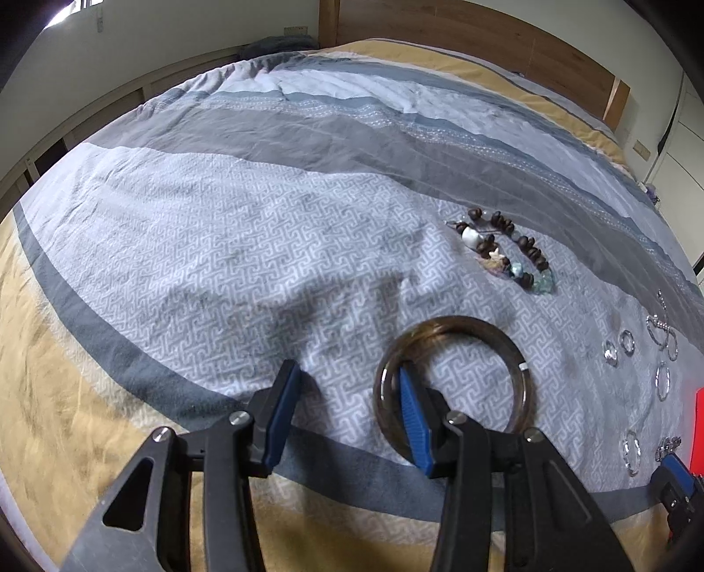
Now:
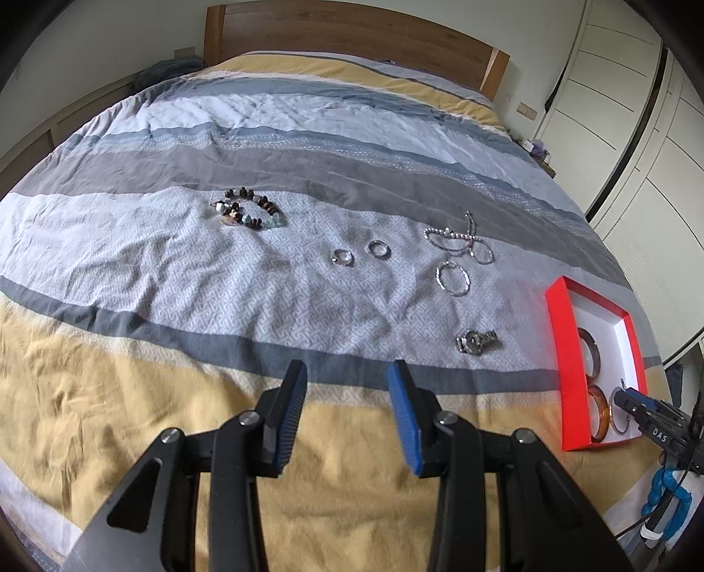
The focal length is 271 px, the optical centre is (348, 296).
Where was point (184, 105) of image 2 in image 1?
[318, 76]
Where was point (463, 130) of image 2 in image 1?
[606, 168]
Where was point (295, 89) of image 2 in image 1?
[443, 84]
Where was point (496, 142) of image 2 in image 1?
[630, 187]
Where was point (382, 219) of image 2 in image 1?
[622, 297]
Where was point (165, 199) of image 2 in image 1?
[361, 190]
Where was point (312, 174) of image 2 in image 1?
[550, 212]
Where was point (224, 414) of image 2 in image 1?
out of view
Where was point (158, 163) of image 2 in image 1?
[315, 132]
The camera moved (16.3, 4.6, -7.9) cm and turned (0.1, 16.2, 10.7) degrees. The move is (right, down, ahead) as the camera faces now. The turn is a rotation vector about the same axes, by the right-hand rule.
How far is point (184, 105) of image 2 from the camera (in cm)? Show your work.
Same point in image 1: (318, 76)
Lens distortion: too large to triangulate
Estimated depth ≈ 51.2 cm
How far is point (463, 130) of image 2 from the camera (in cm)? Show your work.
Same point in image 1: (606, 168)
Lens distortion: too large to triangulate
Estimated depth ≈ 75.4 cm
